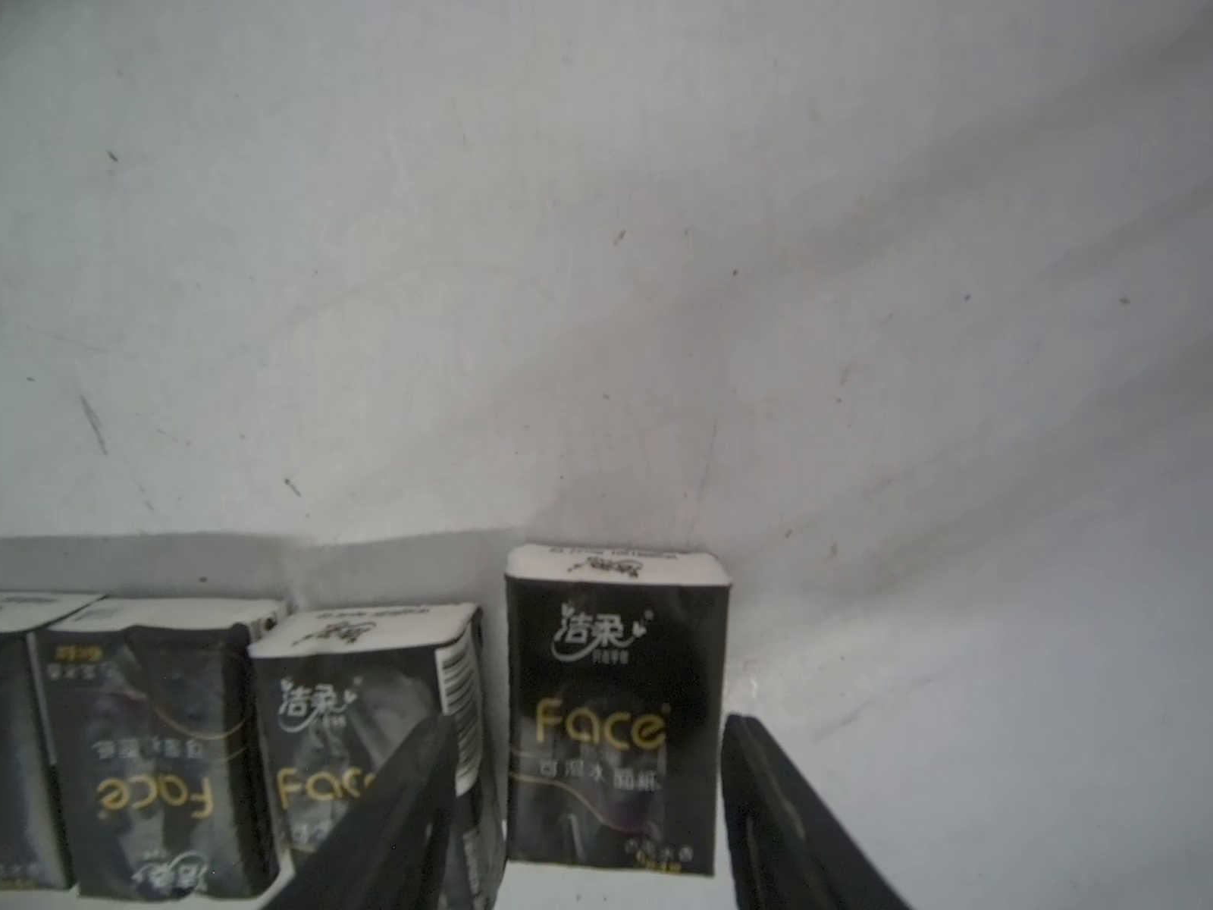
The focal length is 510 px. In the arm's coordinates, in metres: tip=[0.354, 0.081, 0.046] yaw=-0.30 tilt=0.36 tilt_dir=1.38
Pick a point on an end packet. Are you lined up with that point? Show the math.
End packet: pixel (619, 695)
Spot straight below the gripper: (596, 717)
Gap right in the picture ≈ 0.005 m
Gap up in the picture ≈ 0.006 m
Picture right, in the arm's axes = (cos(yaw), sin(yaw)) = (cos(-0.30), sin(-0.30)) = (0.955, -0.296)
Picture up, in the arm's axes = (-sin(yaw), cos(yaw)) = (0.296, 0.955)
Move = gap right × picture right + gap up × picture up = 0.005 × (0.955, -0.296) + 0.006 × (0.296, 0.955) = (0.007, 0.004) m
Goal = tip + move = (0.354, 0.081) + (0.007, 0.004) = (0.361, 0.085) m
Length of the move = √(0.007² + 0.004²) = 0.008 m
Lined up (within 0.02 m)? 0.008 < 0.02, so yes
